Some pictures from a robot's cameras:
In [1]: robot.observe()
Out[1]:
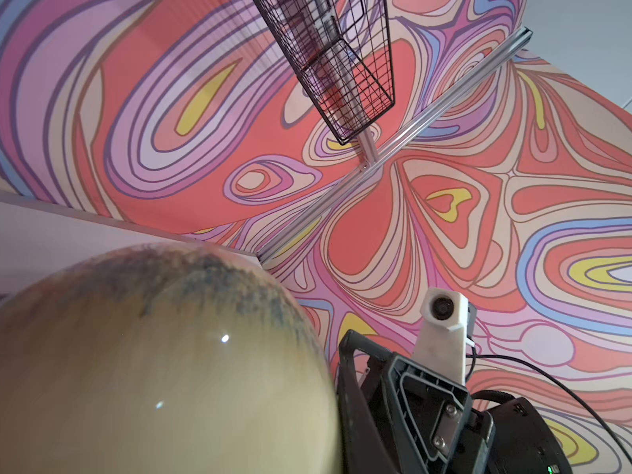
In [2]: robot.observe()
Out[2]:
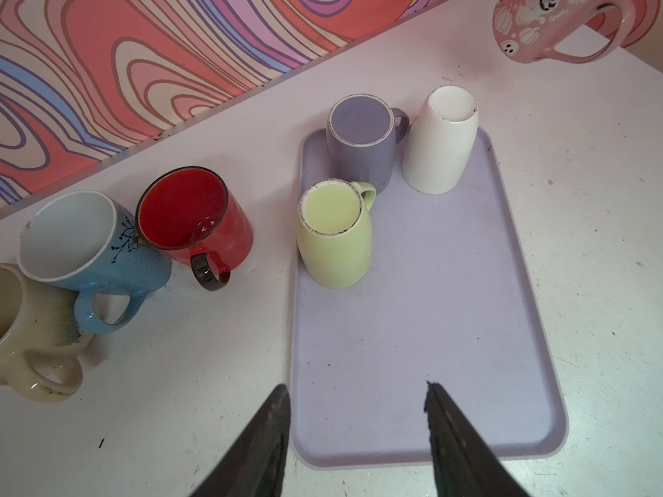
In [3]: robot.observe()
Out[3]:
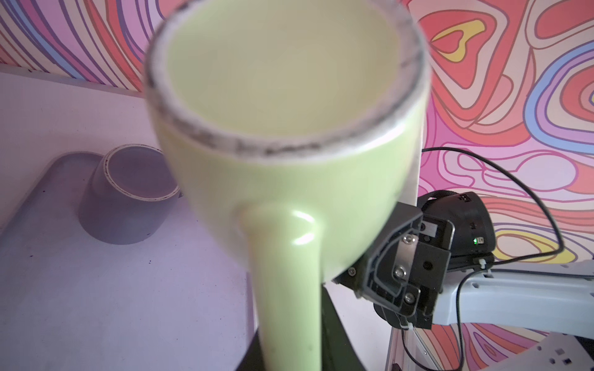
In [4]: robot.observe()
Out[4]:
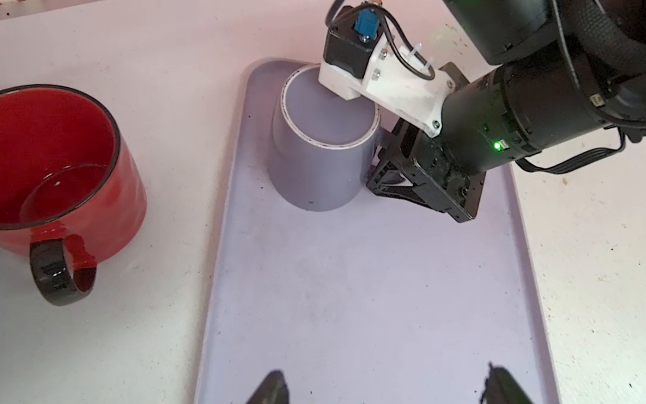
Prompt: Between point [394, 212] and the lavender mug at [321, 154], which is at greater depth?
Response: Point [394, 212].

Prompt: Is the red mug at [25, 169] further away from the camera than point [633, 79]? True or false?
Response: True.

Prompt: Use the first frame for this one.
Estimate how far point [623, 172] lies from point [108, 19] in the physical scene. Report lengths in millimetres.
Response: About 949 mm.

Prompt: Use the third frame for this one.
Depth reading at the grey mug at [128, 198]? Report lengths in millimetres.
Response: About 208 mm.

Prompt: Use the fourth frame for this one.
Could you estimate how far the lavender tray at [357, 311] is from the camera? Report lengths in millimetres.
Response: About 321 mm.

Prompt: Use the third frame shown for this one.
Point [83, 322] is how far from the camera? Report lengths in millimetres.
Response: About 200 mm.

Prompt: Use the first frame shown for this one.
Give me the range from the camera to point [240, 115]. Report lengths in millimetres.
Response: About 470 mm.

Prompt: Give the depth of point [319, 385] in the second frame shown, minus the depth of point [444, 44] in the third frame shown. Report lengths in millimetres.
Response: -257 mm.

